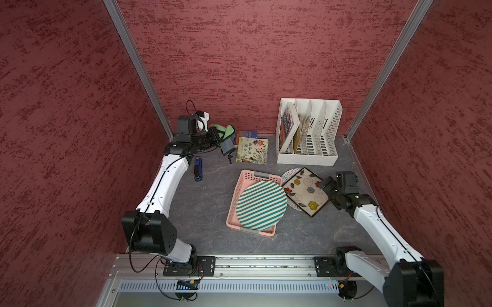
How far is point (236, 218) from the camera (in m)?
0.873
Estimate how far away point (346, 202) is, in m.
0.609
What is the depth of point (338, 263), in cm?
67.1
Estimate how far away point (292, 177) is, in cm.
100.1
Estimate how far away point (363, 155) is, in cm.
111.7
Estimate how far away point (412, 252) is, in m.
0.431
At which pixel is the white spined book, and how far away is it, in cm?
(290, 123), 95.5 cm
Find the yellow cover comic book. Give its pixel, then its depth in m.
(301, 133), 0.920 m
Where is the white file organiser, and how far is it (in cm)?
(308, 131), 105.3 cm
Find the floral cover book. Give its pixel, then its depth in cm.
(250, 150), 112.9 cm
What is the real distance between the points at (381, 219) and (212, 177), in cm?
77.6
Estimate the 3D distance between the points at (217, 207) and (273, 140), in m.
0.554
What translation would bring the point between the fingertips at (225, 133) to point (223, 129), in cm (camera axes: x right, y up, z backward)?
-0.8, 2.0, 0.7
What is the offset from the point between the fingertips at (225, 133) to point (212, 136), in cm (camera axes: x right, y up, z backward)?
-3.5, -1.9, 9.4
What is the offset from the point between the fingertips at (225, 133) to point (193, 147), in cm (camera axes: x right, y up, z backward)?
-7.3, -6.3, 20.1
